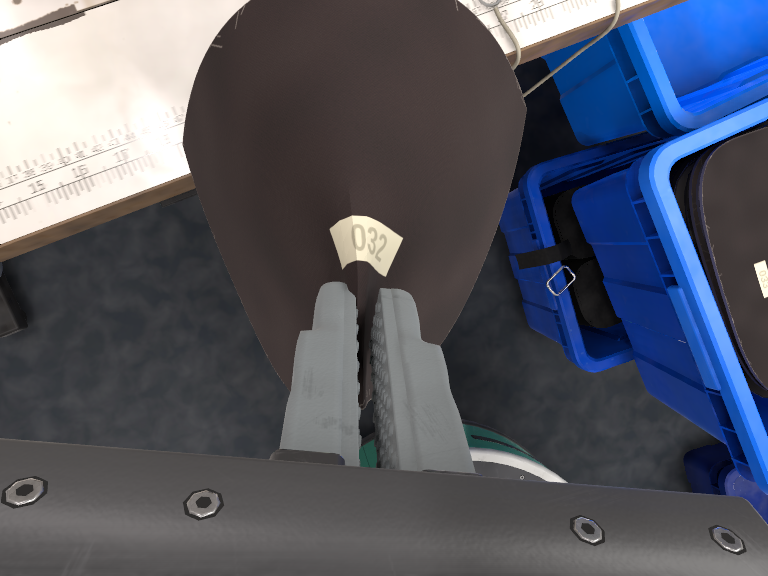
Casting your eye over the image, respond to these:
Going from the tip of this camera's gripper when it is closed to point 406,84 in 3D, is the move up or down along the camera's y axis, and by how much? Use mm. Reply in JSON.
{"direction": "up", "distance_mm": 76}

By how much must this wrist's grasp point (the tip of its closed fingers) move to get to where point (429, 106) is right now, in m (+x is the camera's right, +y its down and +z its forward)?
(0.022, -0.070, 0.022)

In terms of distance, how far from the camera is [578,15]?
1.180 ft

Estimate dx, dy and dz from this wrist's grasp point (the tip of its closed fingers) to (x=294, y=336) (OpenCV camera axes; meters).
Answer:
(-0.030, 0.012, 0.053)

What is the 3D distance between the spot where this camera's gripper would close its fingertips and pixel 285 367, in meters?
0.09

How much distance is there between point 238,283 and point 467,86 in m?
0.14

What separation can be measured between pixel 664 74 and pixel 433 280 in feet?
1.69

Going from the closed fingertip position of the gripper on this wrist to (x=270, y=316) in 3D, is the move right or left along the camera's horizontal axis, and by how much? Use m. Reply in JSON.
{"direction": "left", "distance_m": 0.044}

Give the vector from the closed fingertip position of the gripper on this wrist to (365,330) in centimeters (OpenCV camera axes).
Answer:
(0.1, 0.5, -0.2)

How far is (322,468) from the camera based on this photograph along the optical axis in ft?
0.25

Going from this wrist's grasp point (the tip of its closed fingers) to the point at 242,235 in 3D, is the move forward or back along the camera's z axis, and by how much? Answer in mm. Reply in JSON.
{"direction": "forward", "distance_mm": 67}

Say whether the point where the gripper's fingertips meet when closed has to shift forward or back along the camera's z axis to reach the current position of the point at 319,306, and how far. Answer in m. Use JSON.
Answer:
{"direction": "back", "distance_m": 0.019}

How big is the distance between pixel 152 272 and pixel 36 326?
233mm

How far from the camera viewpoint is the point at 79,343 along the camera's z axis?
1033 mm

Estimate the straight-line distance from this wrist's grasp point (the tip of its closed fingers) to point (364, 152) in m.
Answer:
0.05

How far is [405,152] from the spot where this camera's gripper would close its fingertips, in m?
0.05

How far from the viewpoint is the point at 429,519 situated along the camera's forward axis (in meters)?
0.07

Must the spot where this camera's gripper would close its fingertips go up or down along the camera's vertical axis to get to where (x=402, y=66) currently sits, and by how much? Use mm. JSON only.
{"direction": "up", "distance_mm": 82}

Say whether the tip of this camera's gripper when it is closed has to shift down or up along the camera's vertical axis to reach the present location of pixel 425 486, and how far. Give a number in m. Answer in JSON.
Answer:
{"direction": "down", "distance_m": 0.020}

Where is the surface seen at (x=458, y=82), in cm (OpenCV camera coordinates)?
(2.8, -7.7, 20.3)
